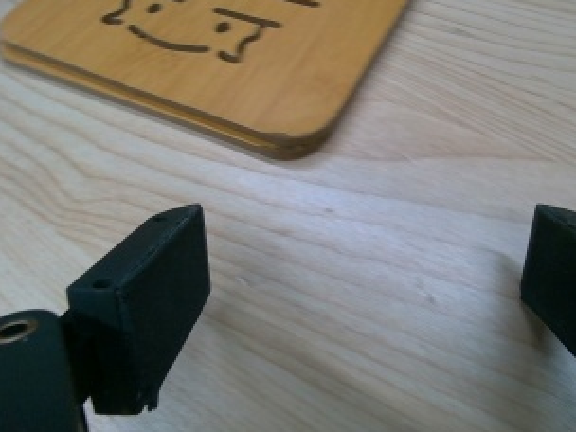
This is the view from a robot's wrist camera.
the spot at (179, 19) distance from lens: 15.3 centimeters
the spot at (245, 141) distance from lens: 12.9 centimeters
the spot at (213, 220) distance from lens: 12.1 centimeters
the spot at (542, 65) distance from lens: 12.8 centimeters
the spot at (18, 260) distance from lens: 12.5 centimeters
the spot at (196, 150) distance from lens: 13.4 centimeters
